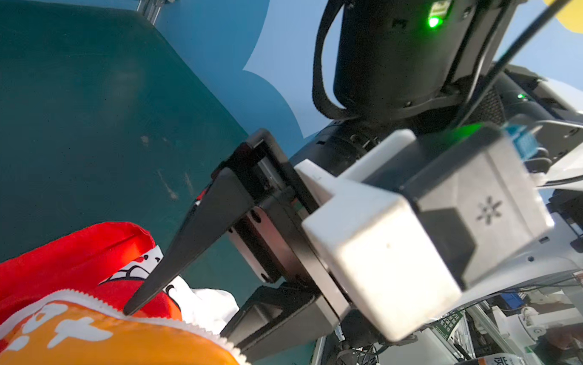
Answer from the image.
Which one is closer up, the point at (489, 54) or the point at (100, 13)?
When the point at (489, 54) and the point at (100, 13) are compared by distance to the camera, the closer is the point at (489, 54).
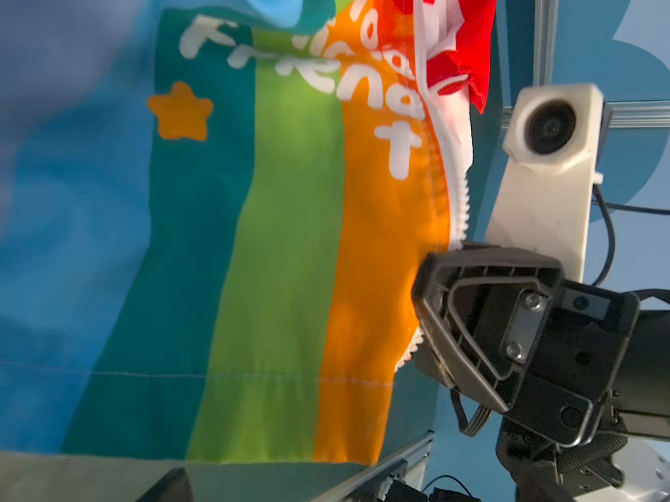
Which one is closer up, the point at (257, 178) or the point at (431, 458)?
When the point at (257, 178) and the point at (431, 458) are compared by distance to the camera, the closer is the point at (257, 178).
